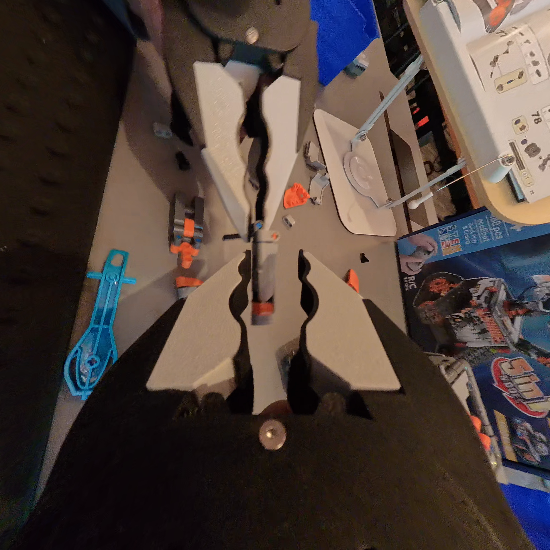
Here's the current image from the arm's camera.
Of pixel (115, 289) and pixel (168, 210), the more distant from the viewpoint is pixel (168, 210).
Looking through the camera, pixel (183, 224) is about 196 millimetres away.
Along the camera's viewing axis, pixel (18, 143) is 142 millimetres out.
